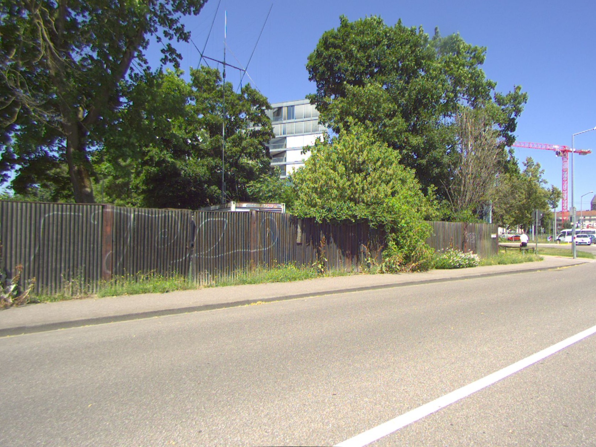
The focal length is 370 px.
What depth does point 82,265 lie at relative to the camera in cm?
843

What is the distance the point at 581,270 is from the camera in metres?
15.1

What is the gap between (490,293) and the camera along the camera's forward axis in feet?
30.1

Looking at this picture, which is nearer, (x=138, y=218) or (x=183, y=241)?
(x=138, y=218)

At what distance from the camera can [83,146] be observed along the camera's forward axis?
716 inches

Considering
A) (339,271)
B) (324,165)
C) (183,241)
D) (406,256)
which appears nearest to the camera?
(183,241)

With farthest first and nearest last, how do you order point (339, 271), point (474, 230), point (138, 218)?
1. point (474, 230)
2. point (339, 271)
3. point (138, 218)

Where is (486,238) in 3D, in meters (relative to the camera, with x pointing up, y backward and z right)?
(-0.79, -19.63, 10.12)

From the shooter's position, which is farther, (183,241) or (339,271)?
(339,271)

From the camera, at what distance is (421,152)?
868 inches

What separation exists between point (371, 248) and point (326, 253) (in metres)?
2.33

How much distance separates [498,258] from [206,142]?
21.1 meters

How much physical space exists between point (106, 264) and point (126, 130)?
7968 mm

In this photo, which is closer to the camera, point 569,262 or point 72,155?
point 72,155

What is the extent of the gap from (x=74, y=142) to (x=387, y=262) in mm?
14134

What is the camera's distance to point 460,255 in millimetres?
16684

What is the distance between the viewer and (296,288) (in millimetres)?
9248

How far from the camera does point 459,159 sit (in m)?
20.2

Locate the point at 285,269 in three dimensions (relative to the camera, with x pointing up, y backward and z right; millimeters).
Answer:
(-1372, -11296, -396)

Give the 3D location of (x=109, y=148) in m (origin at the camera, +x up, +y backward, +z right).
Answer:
(2.76, -14.06, -7.20)

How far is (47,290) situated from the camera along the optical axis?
311 inches

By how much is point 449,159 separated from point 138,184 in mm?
26049

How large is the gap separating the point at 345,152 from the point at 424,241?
5264 millimetres
